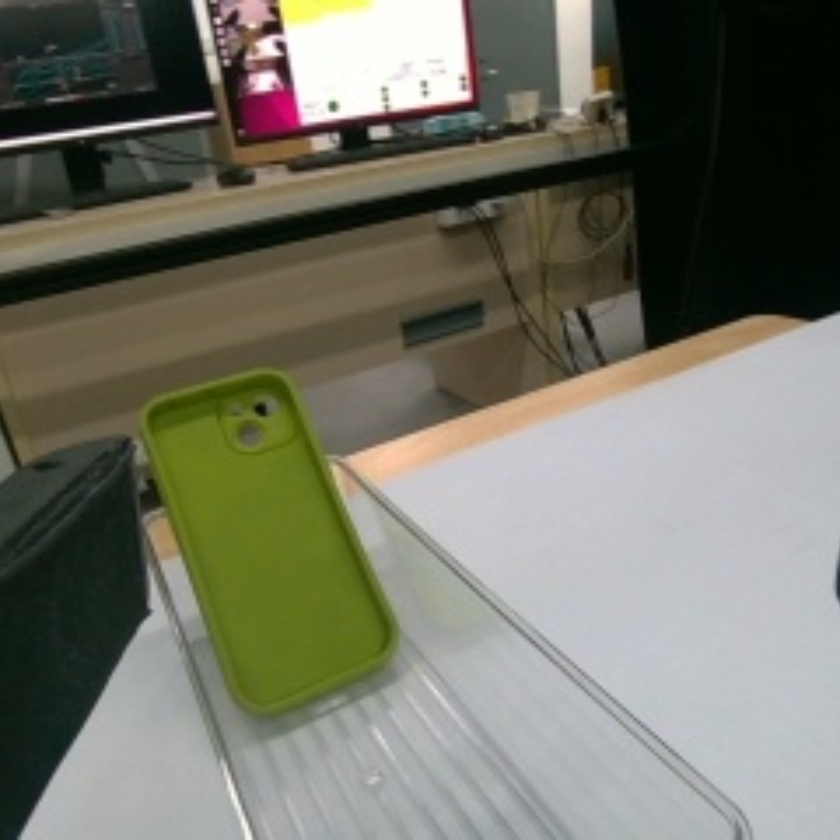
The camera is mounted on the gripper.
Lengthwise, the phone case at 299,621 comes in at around 154 mm.
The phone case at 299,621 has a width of 74 mm.
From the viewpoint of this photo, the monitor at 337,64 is 1790 mm away.
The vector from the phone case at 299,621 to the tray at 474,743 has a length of 91 mm.
